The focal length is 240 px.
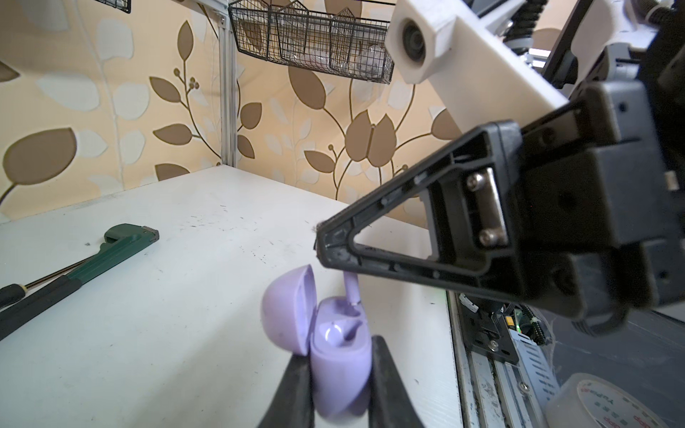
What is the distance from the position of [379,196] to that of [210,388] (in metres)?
0.26

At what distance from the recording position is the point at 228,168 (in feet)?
2.52

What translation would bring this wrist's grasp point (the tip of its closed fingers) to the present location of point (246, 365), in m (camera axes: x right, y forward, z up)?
(-0.103, 0.167, -0.105)

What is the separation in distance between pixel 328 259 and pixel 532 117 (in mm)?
102

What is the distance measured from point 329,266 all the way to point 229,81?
83.0 centimetres

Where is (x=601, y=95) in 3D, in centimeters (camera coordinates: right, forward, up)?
(7.6, 7.0, 3.2)

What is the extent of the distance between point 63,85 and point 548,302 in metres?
0.70

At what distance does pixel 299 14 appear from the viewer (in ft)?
1.85

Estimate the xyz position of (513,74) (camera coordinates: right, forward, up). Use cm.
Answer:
(7.1, 10.0, 5.4)

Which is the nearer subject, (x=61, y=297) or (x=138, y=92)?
(x=61, y=297)

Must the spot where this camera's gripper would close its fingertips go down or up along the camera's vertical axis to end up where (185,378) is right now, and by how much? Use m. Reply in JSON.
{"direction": "down", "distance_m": 0.104}

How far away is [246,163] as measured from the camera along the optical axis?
84.7 cm

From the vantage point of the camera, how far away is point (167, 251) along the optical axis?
0.39 m

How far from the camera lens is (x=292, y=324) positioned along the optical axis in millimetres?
75

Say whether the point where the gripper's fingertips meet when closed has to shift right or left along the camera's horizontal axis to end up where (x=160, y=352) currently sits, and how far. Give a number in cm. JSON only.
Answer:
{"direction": "left", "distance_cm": 19.4}

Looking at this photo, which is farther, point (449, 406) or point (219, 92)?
point (219, 92)

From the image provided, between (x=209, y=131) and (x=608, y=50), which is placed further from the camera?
(x=209, y=131)

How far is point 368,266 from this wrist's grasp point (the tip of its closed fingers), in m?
0.03

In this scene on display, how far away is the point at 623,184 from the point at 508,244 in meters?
0.03

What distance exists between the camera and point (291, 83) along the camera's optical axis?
70.8 cm

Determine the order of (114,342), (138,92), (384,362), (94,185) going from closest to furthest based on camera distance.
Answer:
1. (384,362)
2. (114,342)
3. (94,185)
4. (138,92)

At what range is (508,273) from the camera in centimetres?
9.0

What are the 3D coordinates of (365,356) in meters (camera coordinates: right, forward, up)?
(0.007, 0.074, -0.041)

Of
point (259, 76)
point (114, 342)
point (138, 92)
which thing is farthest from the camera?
point (259, 76)

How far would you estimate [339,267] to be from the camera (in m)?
0.10

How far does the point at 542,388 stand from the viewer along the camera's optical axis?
11.84 inches

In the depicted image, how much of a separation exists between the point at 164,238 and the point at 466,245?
1.581 ft
